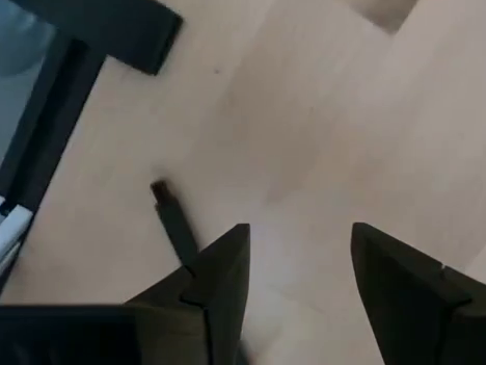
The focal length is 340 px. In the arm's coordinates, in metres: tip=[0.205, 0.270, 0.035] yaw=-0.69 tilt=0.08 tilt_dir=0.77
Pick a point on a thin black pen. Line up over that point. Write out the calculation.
Thin black pen: pixel (176, 222)
Spot straight below the gripper: (290, 194)
Error right in the image ≈ -0.050 m
Error up in the image ≈ -0.010 m
Image right, in the arm's axes = (cos(yaw), sin(yaw)) = (cos(-0.69), sin(-0.69)) = (0.771, -0.637)
Image up, in the arm's axes = (-sin(yaw), cos(yaw)) = (0.637, 0.771)
Move = error right × image right + error up × image up = -0.050 × (0.771, -0.637) + (-0.010) × (0.637, 0.771) = (-0.045, 0.024) m
Target = tip + move = (0.205, 0.270) + (-0.045, 0.024) = (0.160, 0.294) m
Length of the move = √((-0.045)² + 0.024²) = 0.051 m
Already lined up (within 0.02 m)? 0.051 ≥ 0.02, so no
